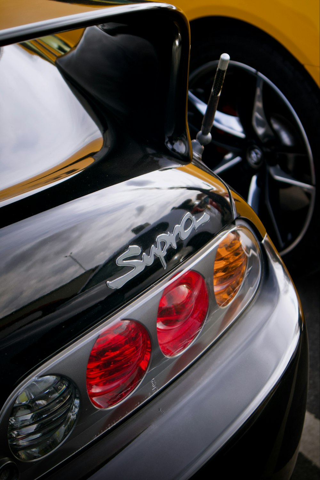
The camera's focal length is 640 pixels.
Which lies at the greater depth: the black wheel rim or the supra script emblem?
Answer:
The black wheel rim, by depth.
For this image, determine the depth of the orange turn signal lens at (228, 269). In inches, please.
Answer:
Maybe 34.0 inches.
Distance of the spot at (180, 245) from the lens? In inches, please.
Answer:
31.1 inches or so.
